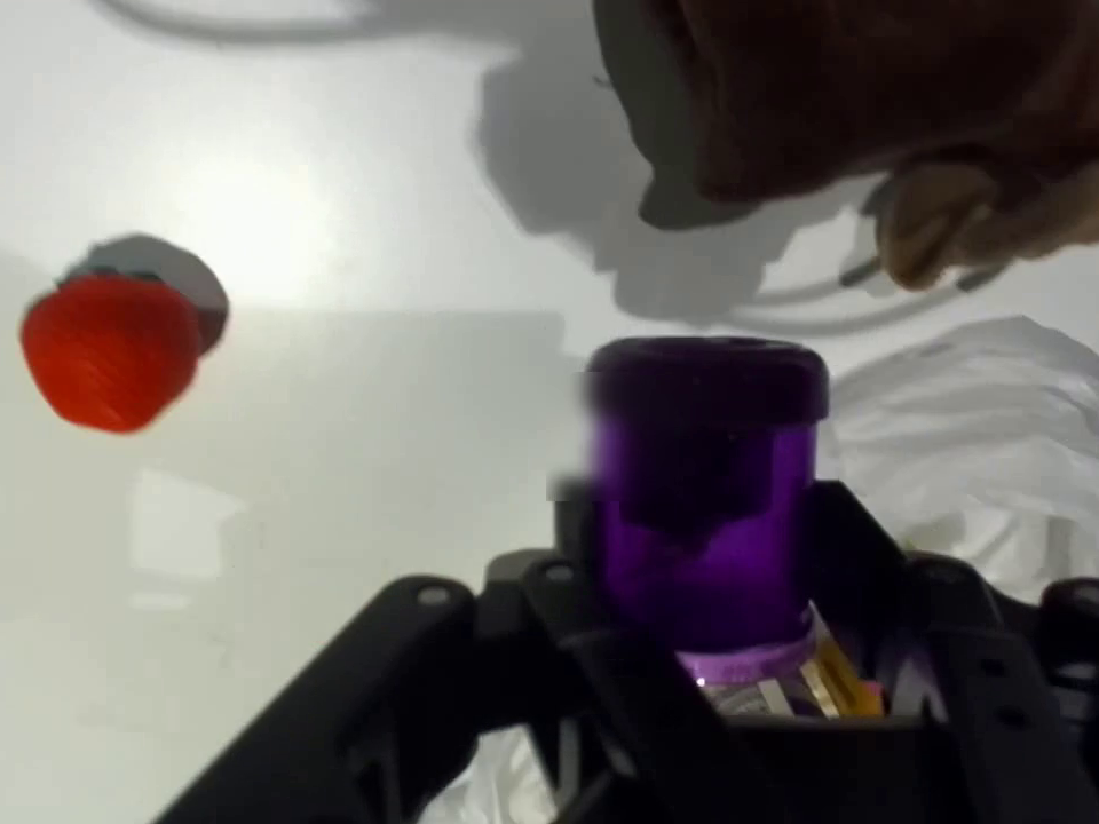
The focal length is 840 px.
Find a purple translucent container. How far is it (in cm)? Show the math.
Pixel: (706, 402)
Endpoints: (708, 338), (708, 660)
Size in pixels = 660 - 338 = 322 px
Physical size ≈ 5.5 cm
Depth = focal length · physical size / size in pixels = 840 · 5.5 / 322 = 14.3 cm
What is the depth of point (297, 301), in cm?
26.5
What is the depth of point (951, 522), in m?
0.339
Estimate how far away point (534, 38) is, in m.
0.240
